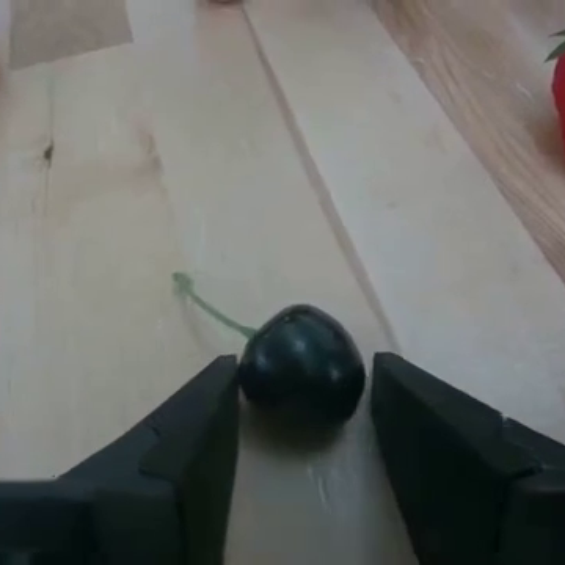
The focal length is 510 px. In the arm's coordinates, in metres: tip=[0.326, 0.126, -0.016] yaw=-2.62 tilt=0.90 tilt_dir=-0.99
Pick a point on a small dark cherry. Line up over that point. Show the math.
Small dark cherry: at (300, 361)
Going straight down, the gripper lands at: (306, 373)
Offset right in the picture ≈ -0.001 m
Offset up in the picture ≈ -0.003 m
Picture right, in the arm's axes = (cos(yaw), sin(yaw)) = (cos(-2.62), sin(-2.62)) = (-0.867, -0.498)
Picture up, in the arm's axes = (-sin(yaw), cos(yaw)) = (0.498, -0.867)
Move = offset right * picture right + offset up * picture up = -0.001 * (-0.867, -0.498) + (-0.003) * (0.498, -0.867) = (-0.001, 0.003) m
Goal = tip + move = (0.326, 0.126) + (-0.001, 0.003) = (0.325, 0.129) m
Distance to move = sqrt((-0.001)^2 + 0.003^2) = 0.003 m
Lined up already (within 0.02 m)? 0.003 < 0.02, so yes
